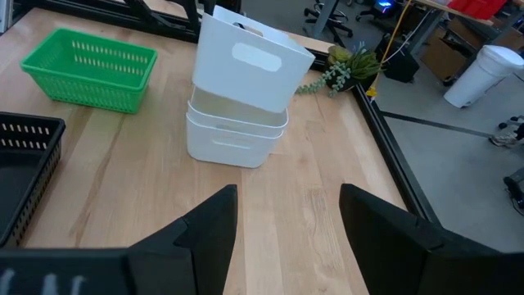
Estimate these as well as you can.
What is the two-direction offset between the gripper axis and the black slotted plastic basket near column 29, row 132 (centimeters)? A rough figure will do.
left by 29 / down by 4
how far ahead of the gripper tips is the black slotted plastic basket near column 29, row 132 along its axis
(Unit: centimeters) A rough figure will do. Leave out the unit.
20
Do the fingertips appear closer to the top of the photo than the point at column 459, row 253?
yes
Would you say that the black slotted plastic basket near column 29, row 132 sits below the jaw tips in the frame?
no
